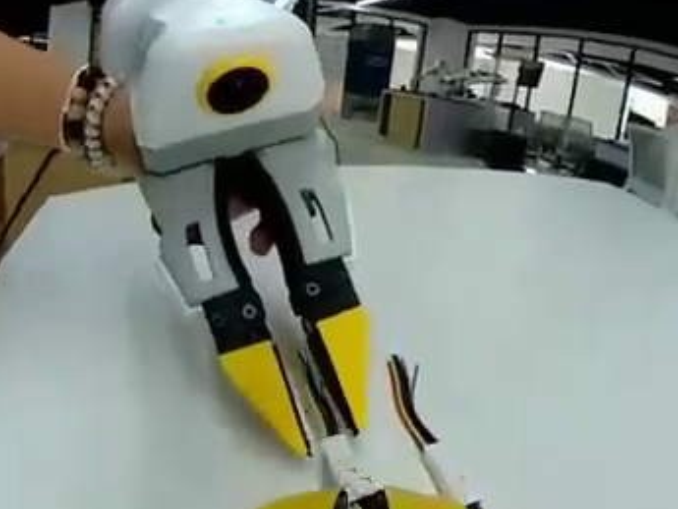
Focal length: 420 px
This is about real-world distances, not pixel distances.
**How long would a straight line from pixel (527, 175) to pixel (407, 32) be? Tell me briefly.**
Around 5546 millimeters, point to point.

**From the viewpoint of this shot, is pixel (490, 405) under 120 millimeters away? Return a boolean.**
False

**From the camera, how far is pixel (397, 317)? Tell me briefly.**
Depth: 260 millimeters.

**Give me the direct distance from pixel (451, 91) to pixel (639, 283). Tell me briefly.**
Around 5329 millimeters.

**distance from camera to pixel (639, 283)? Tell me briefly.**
Approximately 352 millimeters.

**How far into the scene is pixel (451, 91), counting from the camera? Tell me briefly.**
About 5064 millimeters from the camera.

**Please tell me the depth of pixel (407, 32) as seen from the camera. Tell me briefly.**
5346 millimeters, roughly.

